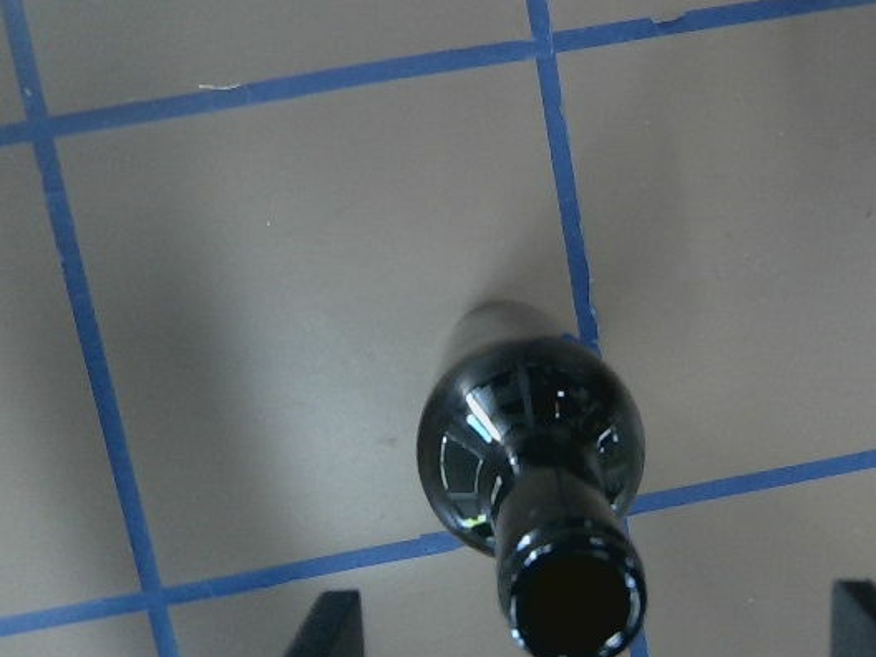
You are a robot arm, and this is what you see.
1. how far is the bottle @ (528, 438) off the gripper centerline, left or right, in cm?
1.4 centimetres left.
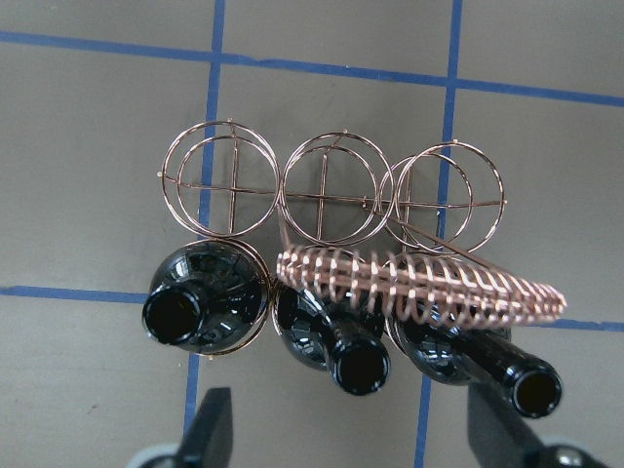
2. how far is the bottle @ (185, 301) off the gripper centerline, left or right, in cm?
6.7 centimetres left.
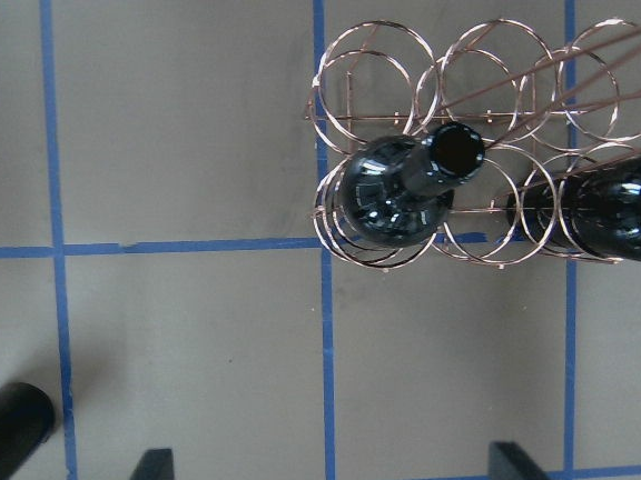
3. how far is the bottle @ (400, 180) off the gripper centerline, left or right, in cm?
4.8 centimetres right.
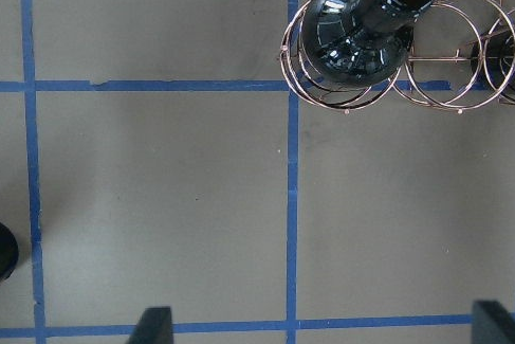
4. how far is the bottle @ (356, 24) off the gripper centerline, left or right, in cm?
2.9 centimetres right.
